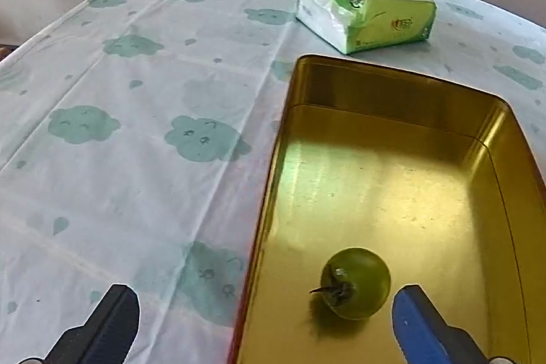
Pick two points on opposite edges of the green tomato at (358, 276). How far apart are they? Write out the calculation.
Real size ≈ 3.6 cm
Edge pixels: (334, 314), (374, 254)
Size in the image = sqrt((374 - 334)^2 + (314 - 254)^2) = 72 px
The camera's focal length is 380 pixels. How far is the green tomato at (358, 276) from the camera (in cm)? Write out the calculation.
Depth = focal length * real size / size in the image = 380 * 3.6 / 72 = 19.0 cm
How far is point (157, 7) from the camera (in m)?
0.422
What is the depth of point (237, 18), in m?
0.405
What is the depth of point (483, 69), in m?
0.378
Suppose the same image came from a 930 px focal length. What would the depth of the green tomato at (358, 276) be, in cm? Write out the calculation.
Depth = focal length * real size / size in the image = 930 * 3.6 / 72 = 46.5 cm
